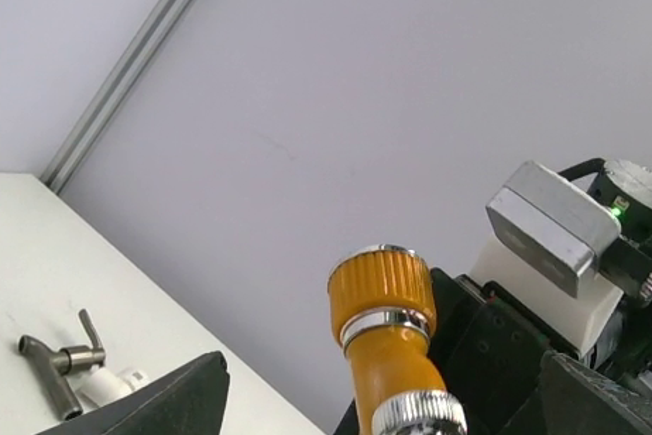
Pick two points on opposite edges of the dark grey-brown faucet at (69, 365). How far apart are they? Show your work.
Real size ≈ 7.0 cm
Endpoints: (40, 380), (103, 349)
Size in the image = √((103 − 40)² + (380 − 349)²) = 70 px
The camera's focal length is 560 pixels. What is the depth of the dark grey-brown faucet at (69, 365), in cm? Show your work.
Depth = focal length × real size / size in the image = 560 × 7.0 / 70 = 56.0 cm
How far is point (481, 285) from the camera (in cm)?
24.2
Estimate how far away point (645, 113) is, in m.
0.78
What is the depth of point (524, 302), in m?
0.23
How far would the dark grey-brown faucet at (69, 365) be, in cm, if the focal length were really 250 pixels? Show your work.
Depth = focal length × real size / size in the image = 250 × 7.0 / 70 = 25.0 cm
